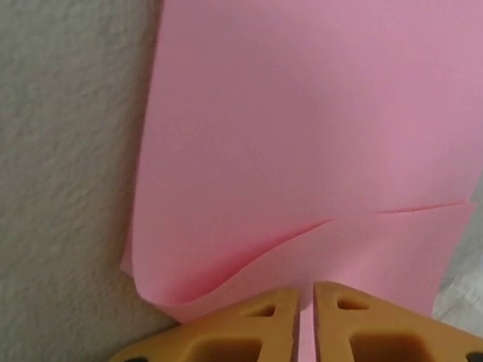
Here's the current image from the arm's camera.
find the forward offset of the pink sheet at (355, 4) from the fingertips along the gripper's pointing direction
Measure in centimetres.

0.5 cm

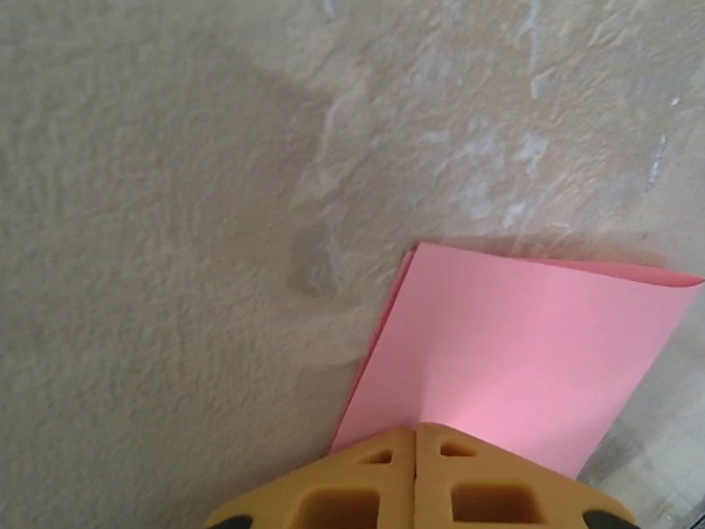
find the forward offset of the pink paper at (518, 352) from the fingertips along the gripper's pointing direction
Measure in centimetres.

1.4 cm

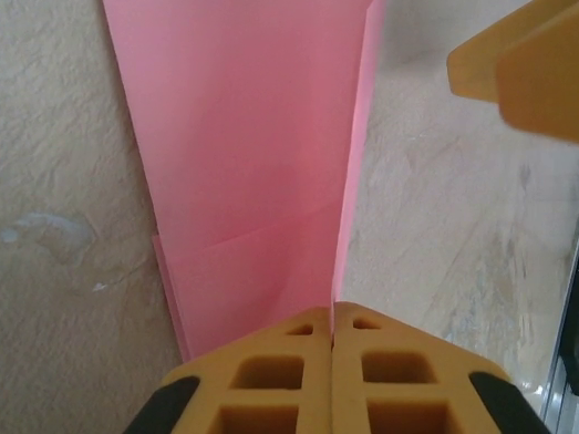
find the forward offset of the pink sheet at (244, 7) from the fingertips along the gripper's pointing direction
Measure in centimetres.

5.4 cm

